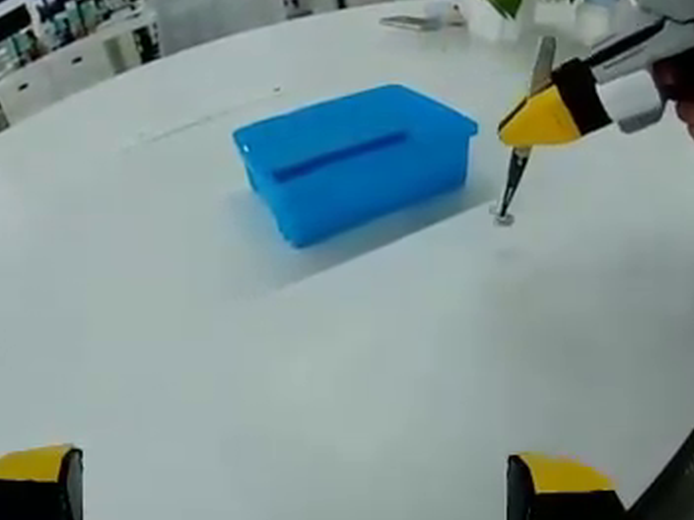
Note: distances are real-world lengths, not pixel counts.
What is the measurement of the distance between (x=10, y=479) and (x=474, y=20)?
34.91 inches

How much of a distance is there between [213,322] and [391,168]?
6.28 inches

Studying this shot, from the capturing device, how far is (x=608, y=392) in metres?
0.19

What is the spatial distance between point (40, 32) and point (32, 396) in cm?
543.8

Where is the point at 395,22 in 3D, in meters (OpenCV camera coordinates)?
(0.120, -0.522, 0.812)

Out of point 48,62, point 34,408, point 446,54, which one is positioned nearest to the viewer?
point 34,408

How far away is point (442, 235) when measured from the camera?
0.29m

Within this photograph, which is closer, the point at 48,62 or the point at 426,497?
the point at 426,497

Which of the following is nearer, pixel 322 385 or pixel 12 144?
pixel 322 385

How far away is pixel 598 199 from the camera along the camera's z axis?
30.5 cm

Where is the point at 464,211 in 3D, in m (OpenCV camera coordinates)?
(0.091, -0.036, 0.310)

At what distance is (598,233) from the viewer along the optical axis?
10.92 inches

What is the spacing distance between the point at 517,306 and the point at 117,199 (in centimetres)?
38.4

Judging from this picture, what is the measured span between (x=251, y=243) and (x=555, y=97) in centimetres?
23.0

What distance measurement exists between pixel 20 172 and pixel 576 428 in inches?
29.73

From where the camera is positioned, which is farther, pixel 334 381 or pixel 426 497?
pixel 334 381

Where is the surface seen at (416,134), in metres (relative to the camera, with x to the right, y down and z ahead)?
(0.068, -0.117, 0.377)

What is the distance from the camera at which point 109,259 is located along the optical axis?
31.3cm

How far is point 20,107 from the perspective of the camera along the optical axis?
1839mm

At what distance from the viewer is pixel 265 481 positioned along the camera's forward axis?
0.583 ft

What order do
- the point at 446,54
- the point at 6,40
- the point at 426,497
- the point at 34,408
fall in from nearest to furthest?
the point at 426,497 < the point at 34,408 < the point at 446,54 < the point at 6,40

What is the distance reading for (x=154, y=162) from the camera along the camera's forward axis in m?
0.43

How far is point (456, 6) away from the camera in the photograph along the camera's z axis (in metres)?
0.78
